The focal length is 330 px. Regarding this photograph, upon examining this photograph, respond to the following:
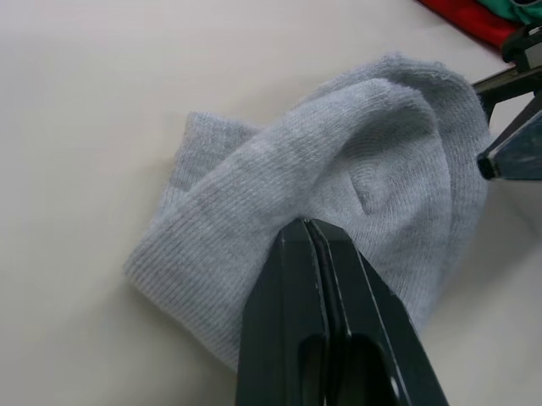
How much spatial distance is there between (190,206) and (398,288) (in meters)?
0.07

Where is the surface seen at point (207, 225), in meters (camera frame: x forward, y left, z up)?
(0.074, 0.014, -0.005)

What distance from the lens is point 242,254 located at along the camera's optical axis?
76mm

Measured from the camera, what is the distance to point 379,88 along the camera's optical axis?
98 millimetres

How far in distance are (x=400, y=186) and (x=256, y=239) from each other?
5.3 cm

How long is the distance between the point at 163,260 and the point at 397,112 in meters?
0.08

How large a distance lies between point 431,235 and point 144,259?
0.08 m

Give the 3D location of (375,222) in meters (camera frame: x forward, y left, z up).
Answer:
(0.100, -0.031, -0.006)

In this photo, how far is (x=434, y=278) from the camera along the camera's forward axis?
0.324ft

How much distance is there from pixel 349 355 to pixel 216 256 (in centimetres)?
3.4

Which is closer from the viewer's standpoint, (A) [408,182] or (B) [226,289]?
(B) [226,289]

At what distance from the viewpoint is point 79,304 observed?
81mm

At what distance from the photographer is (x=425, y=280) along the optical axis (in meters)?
0.10

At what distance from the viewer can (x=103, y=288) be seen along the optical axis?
84mm

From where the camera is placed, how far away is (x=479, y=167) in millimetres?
97

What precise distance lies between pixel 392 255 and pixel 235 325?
5.2cm

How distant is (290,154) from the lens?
0.278 ft

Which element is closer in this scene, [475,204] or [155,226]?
[155,226]

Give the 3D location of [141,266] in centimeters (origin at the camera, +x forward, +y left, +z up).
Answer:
(7.2, 2.8, -1.4)

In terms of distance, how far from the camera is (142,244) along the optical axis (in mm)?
74
